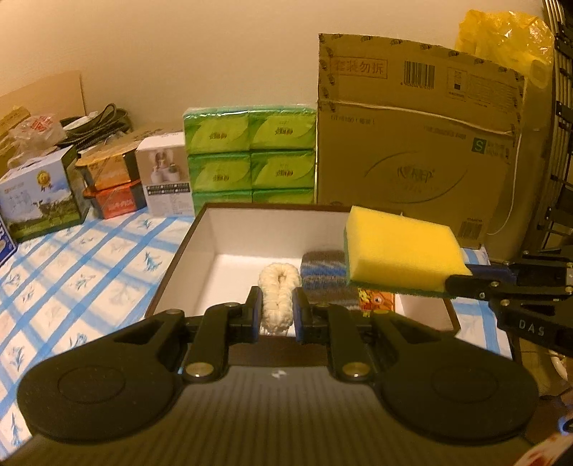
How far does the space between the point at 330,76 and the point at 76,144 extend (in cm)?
109.9

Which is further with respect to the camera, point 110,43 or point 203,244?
point 110,43

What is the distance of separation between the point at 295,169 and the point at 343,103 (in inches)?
6.73

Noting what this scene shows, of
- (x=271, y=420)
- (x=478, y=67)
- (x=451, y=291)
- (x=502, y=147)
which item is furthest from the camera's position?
(x=502, y=147)

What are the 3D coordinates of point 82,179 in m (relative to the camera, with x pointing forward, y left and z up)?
(0.624, 0.580, 0.142)

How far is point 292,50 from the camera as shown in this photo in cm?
84.7

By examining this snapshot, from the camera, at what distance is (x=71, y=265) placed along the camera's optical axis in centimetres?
46.6

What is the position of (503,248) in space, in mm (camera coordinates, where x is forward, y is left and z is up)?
(955, -1095, -104)

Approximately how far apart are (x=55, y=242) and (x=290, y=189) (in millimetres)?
639

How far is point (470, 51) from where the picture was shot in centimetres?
53.7

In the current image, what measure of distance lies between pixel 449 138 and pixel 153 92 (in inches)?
50.24

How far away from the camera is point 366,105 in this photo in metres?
0.419

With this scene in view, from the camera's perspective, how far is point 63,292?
0.400 metres

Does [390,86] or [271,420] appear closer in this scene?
[271,420]

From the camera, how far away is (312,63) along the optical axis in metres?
0.859

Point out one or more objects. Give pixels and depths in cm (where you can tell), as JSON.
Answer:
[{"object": "blue-grey striped cloth", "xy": [322, 278], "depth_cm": 42.6}, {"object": "small orange packet", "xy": [376, 298]}, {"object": "cream fluffy hair tie", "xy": [278, 292]}, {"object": "blue-checked cloth", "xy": [90, 258], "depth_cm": 49.0}, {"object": "sponge", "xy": [398, 256], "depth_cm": 18.5}, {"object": "brown box", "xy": [172, 283], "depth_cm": 31.5}]

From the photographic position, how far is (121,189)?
602 millimetres

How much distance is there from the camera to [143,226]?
59.4cm
